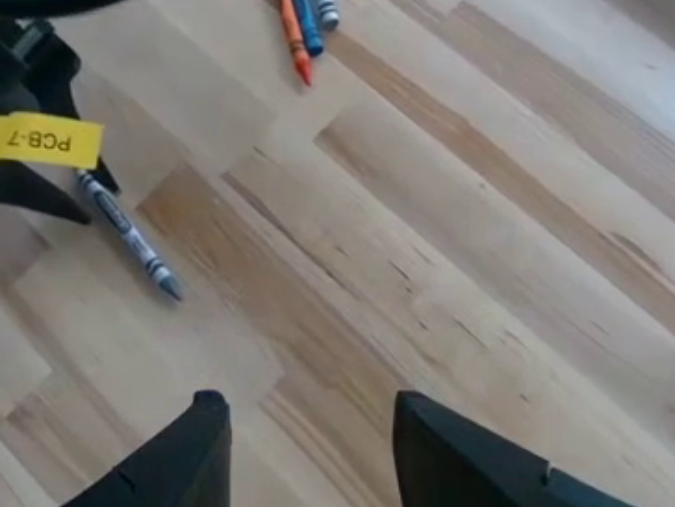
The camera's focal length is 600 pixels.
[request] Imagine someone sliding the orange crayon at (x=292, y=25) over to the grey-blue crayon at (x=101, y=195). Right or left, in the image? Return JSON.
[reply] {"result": "left"}
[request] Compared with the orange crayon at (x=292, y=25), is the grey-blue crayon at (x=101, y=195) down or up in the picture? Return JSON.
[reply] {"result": "down"}
